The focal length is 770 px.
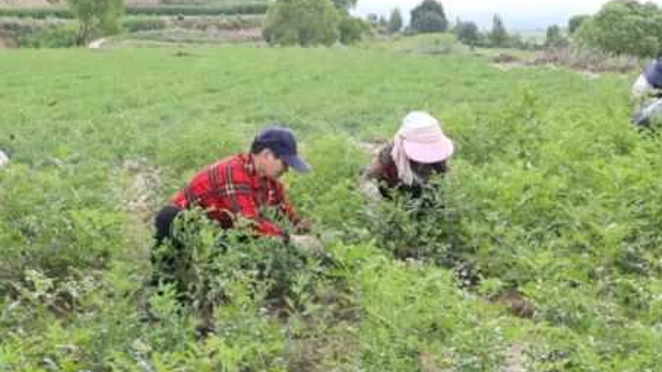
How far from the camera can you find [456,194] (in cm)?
497

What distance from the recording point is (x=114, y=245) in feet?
14.2

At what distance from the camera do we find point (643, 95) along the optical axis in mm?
8921

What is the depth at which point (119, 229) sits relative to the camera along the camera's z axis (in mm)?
4420

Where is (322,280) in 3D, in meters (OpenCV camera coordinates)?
(-0.05, 0.50, 4.06)

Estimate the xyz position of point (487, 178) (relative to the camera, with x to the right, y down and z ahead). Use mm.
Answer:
(1079, -51, 5309)

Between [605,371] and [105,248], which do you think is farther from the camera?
[105,248]

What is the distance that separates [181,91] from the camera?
17163 mm

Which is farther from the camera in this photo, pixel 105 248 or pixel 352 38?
pixel 352 38

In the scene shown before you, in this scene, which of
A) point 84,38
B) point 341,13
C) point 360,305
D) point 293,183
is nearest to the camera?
point 360,305

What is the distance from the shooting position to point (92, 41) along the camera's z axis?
55.0 m

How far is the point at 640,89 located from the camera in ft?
29.6

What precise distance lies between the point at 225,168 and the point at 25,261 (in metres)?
1.27

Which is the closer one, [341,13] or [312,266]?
[312,266]

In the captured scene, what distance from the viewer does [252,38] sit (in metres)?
68.2

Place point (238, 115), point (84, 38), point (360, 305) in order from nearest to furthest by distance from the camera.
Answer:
point (360, 305) → point (238, 115) → point (84, 38)

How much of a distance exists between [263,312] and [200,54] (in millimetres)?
27749

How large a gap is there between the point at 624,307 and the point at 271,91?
44.9ft

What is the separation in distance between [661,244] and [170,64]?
871 inches

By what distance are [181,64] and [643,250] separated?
21.9 meters

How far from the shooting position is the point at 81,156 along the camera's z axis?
21.6 feet

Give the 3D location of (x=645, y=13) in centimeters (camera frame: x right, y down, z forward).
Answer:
(1910, -1049, 4664)

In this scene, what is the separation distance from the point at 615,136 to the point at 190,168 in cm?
378
